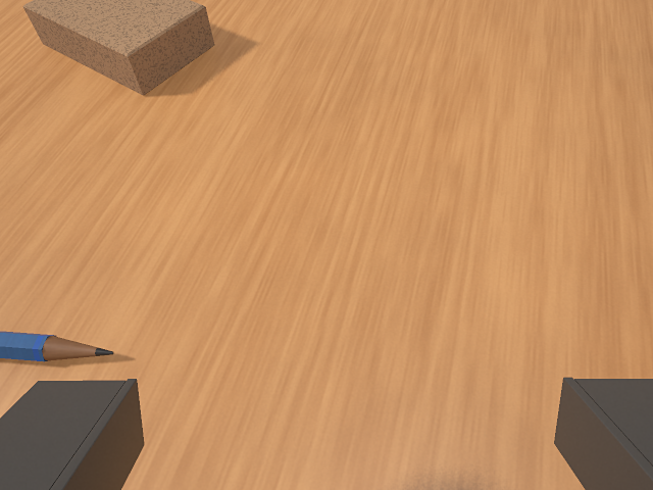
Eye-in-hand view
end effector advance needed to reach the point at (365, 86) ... 0.15 m
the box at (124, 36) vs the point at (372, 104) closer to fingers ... the point at (372, 104)
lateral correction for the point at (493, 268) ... 0.05 m to the right
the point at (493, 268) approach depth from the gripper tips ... 0.08 m
